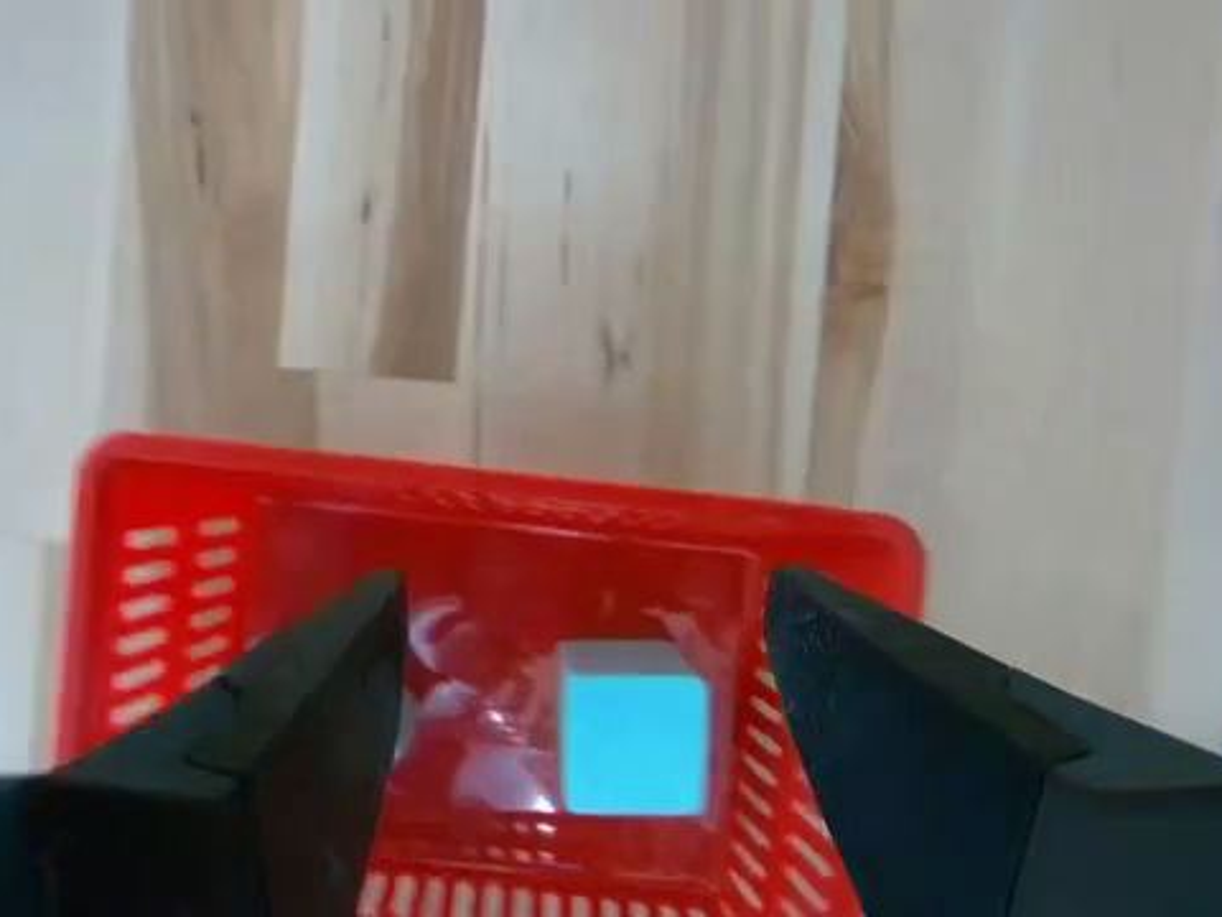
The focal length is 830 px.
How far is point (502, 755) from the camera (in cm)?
20.3
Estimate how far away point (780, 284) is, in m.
0.20
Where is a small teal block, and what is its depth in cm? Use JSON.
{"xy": [632, 717], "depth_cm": 17.0}
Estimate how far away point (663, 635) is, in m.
0.20
